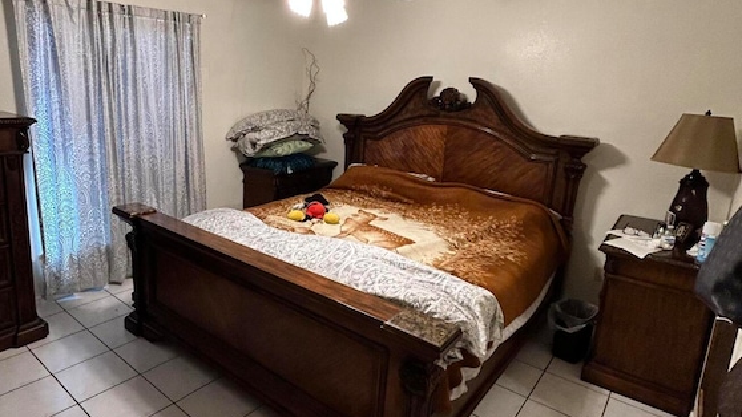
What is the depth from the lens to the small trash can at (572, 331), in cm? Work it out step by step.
Edge pixels: (572, 298), (573, 364)
True size parallel to the image plane ≈ 37.4 cm
Size in the image = sqrt((573 - 572)^2 + (364 - 298)^2) = 66 px
Focal length ≈ 450 px
Depth = focal length * true size / size in the image = 450 * 37.4 / 66 = 255.0 cm
